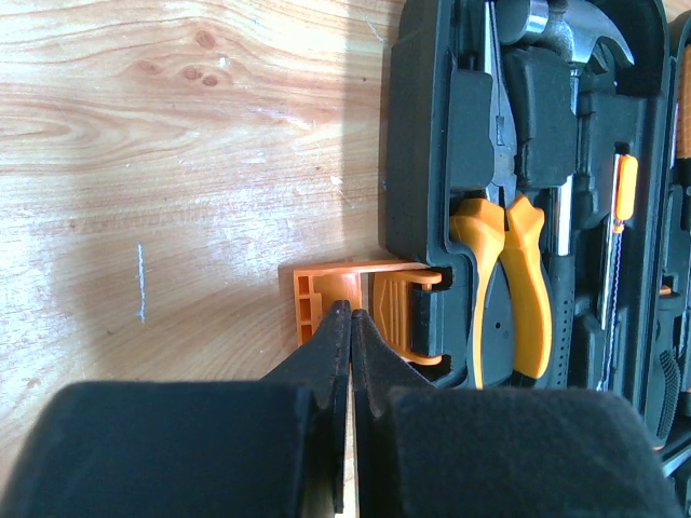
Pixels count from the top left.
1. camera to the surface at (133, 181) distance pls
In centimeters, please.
It's roughly 11.6 cm from the lens.
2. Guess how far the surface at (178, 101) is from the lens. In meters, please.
0.120 m or so.
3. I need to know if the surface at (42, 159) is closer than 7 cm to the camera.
No.
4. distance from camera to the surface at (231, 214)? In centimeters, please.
It's about 13.2 cm away.
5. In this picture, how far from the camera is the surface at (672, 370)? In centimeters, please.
I'd say 25.0 cm.
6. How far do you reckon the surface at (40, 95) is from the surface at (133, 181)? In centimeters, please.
Best guess: 2.8 cm.
